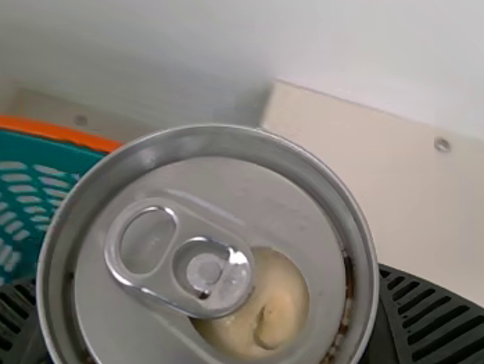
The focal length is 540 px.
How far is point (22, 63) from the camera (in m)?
0.617
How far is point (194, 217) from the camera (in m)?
0.102
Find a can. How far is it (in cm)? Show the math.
Location: (208, 278)
Edges: (38, 292), (377, 292)
Apparent size = 377 - 38 = 339 px
Actual size ≈ 6.3 cm
Depth = focal length × actual size / apparent size = 540 × 6.3 / 339 = 10.0 cm
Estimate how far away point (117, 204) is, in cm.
10.8
